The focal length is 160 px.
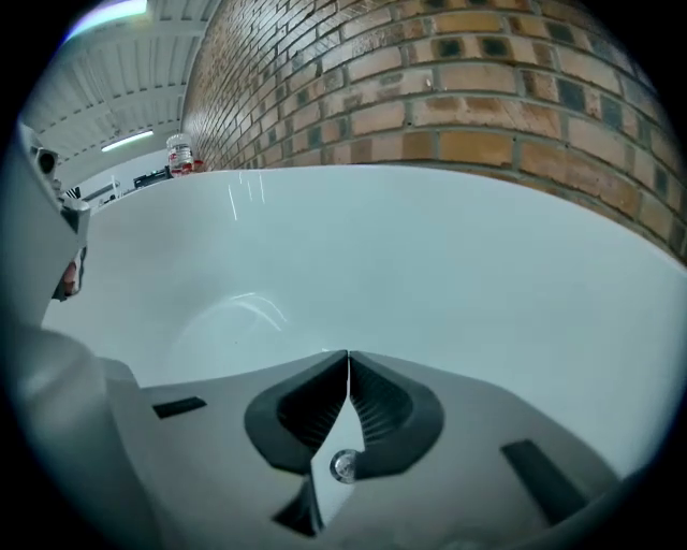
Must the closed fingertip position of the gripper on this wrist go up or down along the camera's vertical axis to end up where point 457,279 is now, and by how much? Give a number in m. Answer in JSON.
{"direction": "up", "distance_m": 0.043}

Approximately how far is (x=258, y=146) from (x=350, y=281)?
593mm

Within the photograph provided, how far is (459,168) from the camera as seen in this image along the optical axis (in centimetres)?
19.2

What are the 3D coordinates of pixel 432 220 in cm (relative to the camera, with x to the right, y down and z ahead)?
(11.9, -7.0, 19.9)

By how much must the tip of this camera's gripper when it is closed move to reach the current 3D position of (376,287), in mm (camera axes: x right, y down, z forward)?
(66, -26, 181)

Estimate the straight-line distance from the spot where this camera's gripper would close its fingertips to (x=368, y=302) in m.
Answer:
0.209

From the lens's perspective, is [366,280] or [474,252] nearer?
[474,252]

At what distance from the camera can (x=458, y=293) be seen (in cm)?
19.6

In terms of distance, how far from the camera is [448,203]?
0.588 feet

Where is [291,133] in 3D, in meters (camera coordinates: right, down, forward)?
(-0.142, -0.379, 0.354)

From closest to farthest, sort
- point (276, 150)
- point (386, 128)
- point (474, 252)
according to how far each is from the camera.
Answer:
point (474, 252), point (386, 128), point (276, 150)

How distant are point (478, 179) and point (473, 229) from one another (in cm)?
6.3

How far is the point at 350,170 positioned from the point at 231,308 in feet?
1.906

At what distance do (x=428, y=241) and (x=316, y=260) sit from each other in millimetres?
246

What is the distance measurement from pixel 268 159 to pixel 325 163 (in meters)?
0.278

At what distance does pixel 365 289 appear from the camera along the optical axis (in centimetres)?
30.5

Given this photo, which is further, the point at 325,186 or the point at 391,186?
the point at 325,186

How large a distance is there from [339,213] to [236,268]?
484 mm

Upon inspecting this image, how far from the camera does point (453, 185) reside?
0.169m

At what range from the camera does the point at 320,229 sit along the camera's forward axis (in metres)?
0.338

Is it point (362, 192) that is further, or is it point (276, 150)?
point (276, 150)

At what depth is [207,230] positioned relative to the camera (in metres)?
0.528

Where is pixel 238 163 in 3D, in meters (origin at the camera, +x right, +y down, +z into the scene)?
(-0.497, -0.516, 0.610)

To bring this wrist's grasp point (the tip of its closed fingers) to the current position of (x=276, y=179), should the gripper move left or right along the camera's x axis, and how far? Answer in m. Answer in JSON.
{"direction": "left", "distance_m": 0.179}

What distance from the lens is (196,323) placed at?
0.466 metres

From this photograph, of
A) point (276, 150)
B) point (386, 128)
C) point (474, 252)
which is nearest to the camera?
point (474, 252)

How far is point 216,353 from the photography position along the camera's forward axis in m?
0.393
